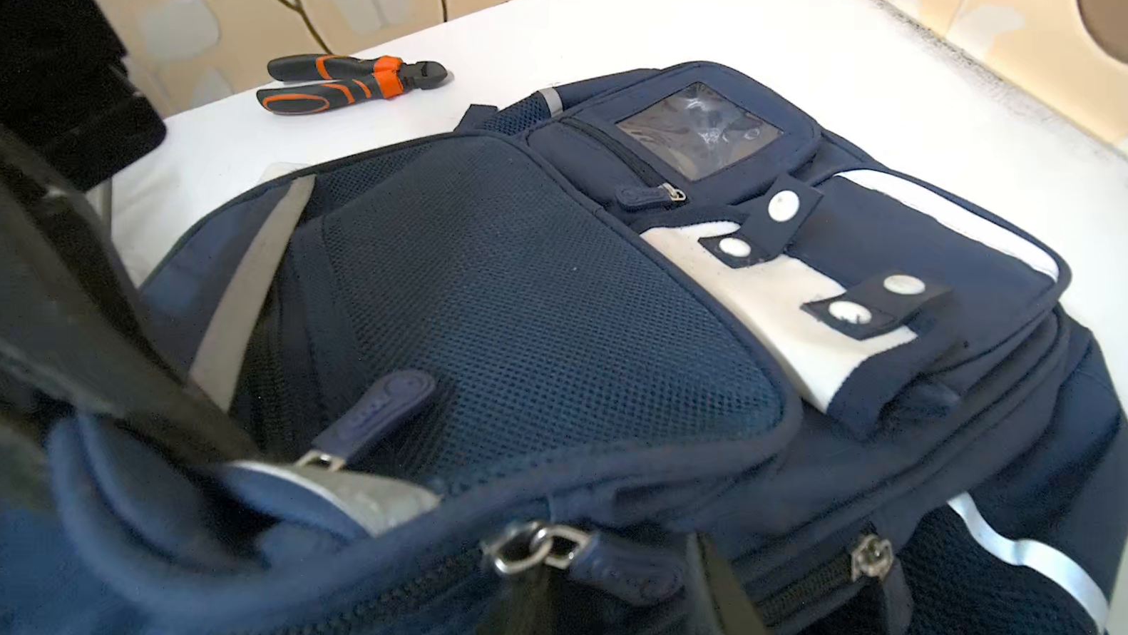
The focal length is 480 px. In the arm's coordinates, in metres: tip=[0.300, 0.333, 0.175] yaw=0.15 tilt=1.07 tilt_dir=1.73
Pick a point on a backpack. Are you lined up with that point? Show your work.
Backpack: pixel (586, 329)
Where the gripper would land if lowered vertically: (612, 569)
Error right in the image: about -0.010 m
Error up in the image: about 0.069 m
Image right, in the arm's axes = (cos(yaw), sin(yaw)) = (cos(0.15), sin(0.15)) = (0.989, 0.149)
Image up, in the arm's axes = (-sin(yaw), cos(yaw)) = (-0.149, 0.989)
Move = error right * image right + error up * image up = -0.010 * (0.989, 0.149) + 0.069 * (-0.149, 0.989) = (-0.020, 0.067) m
New position = tip + move = (0.300, 0.333) + (-0.020, 0.067) = (0.280, 0.400) m
Distance to move = sqrt((-0.020)^2 + 0.067^2) = 0.070 m
Lined up (within 0.02 m)? 0.070 >= 0.02, so no
